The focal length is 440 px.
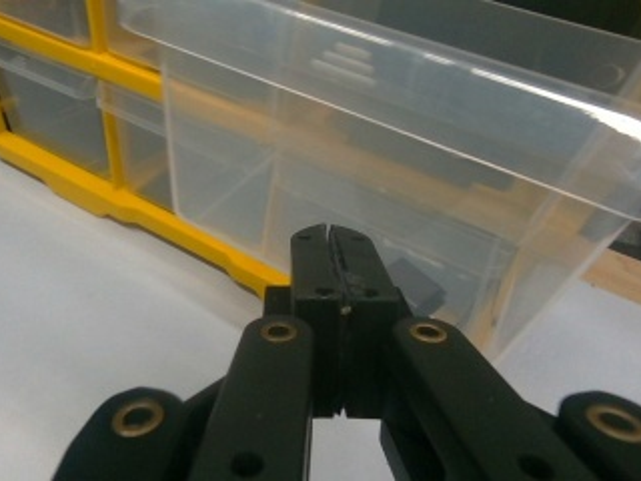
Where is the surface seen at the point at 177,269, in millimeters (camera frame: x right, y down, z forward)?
(-96, 19, 285)

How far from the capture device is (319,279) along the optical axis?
86mm

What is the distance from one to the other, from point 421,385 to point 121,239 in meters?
0.279

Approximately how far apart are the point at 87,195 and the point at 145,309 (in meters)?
0.103

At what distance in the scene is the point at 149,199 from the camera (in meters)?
0.291

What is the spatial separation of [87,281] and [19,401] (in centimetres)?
8.1

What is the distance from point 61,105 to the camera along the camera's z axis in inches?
10.87

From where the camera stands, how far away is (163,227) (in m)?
0.285

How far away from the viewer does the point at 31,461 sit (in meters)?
0.186

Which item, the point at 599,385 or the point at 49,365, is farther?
the point at 599,385

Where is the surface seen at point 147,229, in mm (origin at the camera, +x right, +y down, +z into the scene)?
(-126, -8, 307)

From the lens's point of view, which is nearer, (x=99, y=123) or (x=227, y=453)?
(x=227, y=453)

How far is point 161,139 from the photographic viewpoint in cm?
25.3

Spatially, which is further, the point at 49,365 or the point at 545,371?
the point at 545,371

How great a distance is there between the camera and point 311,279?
0.086 metres

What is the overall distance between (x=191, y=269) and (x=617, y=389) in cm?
27.8

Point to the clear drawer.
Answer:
[419, 151]

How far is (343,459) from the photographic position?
0.216m
